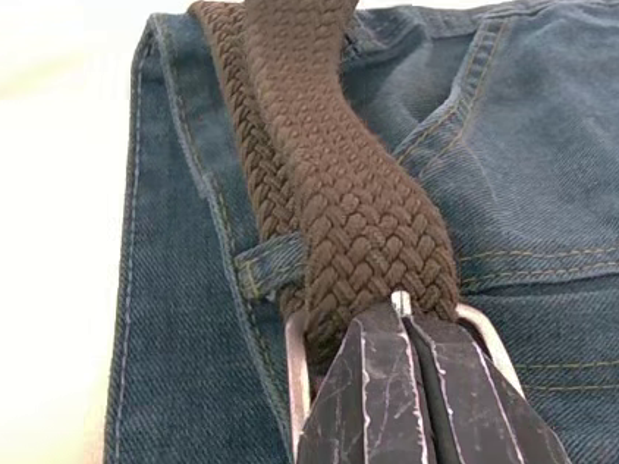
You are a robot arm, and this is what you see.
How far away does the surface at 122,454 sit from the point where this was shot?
about 0.122 m

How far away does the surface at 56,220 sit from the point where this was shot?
about 0.176 m

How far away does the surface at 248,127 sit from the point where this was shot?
about 0.150 m

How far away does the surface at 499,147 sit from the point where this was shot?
about 0.184 m

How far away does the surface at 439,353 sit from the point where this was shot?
about 0.073 m

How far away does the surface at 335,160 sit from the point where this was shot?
about 0.123 m

